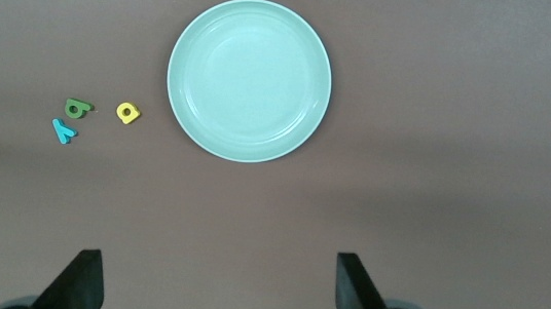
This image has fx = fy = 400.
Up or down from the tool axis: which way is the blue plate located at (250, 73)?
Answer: The gripper should go up.
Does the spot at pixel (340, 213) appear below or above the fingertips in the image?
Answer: The spot at pixel (340, 213) appears above the fingertips in the image.
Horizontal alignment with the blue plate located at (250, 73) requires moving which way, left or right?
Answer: Easy: right.
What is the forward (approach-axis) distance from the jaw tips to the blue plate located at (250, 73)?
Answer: Around 344 millimeters to go.
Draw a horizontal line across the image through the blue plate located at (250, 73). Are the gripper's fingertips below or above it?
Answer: The gripper's fingertips appear below the blue plate located at (250, 73) in the image.
